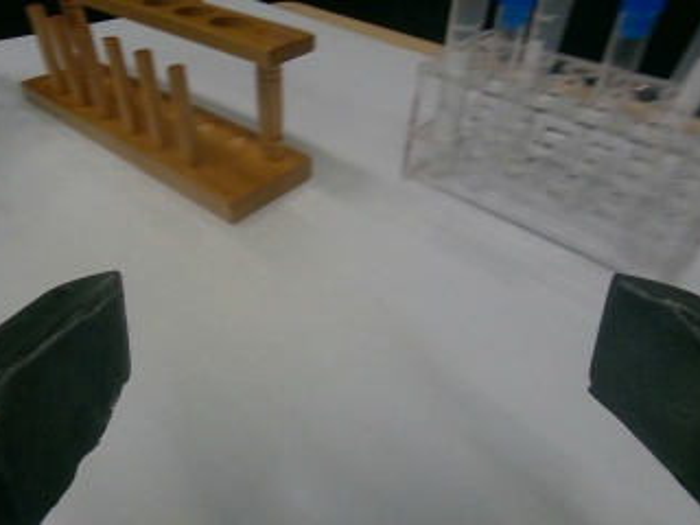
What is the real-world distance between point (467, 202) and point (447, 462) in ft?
0.542

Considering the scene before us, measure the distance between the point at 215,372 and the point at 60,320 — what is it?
0.414ft

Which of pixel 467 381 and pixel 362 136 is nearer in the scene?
pixel 467 381

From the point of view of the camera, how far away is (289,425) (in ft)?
0.565

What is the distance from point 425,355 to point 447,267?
59 millimetres

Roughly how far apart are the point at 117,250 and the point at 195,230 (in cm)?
4.1

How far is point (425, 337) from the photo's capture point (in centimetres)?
21.0

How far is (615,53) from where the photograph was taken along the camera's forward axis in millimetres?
237

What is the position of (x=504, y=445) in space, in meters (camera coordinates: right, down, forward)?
(0.055, 0.066, 0.175)

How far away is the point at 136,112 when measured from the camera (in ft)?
0.948

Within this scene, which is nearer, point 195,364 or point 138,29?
point 195,364

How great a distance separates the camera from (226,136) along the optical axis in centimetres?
29.9

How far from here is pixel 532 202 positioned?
0.275 meters

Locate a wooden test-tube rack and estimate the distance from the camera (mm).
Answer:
(176, 108), 246 mm

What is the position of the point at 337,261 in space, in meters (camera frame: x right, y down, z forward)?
(-0.007, -0.001, 0.243)

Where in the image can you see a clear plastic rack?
(578, 165)

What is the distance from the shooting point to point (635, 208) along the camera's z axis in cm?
23.6

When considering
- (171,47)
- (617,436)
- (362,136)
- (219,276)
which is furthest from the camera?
(171,47)

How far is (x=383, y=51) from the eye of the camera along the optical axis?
484 mm
